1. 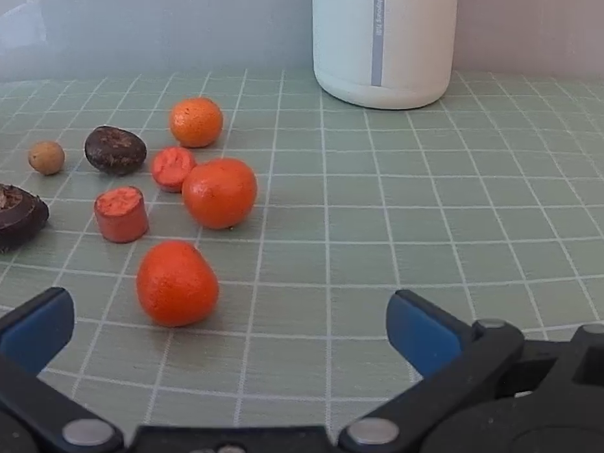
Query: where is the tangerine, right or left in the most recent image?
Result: left
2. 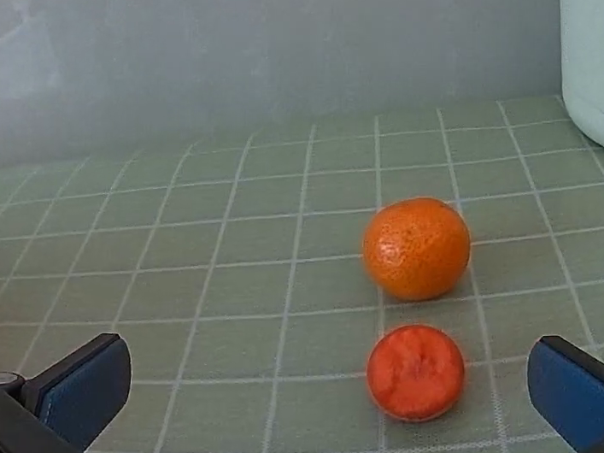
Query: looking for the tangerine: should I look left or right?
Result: right
